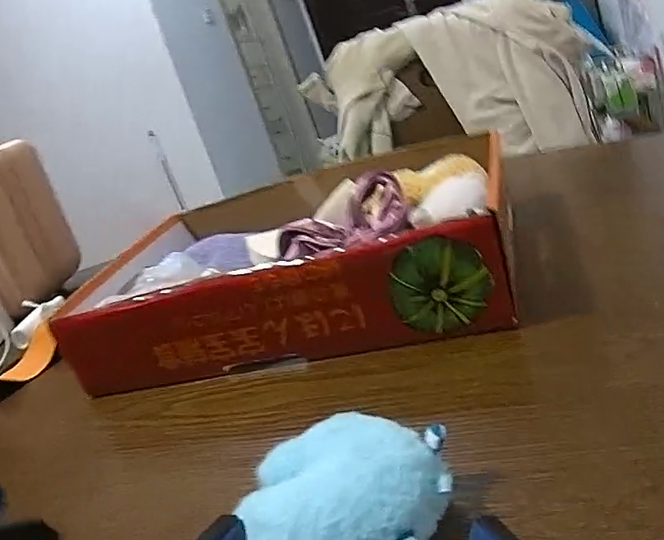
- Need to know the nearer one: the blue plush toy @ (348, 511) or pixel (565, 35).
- The blue plush toy @ (348, 511).
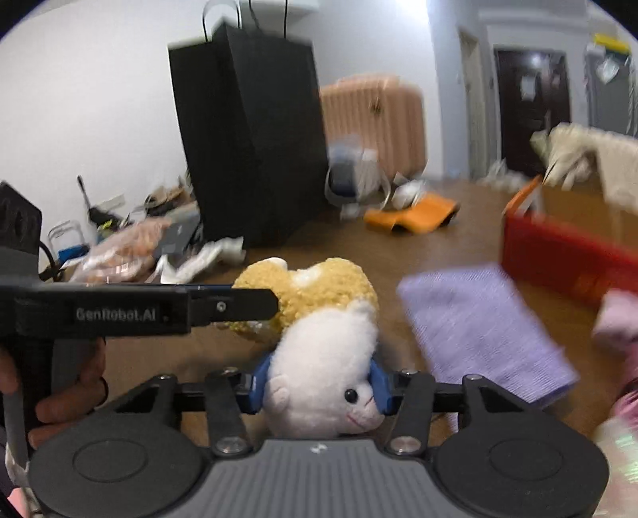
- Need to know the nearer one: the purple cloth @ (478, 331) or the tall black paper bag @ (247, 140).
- The purple cloth.
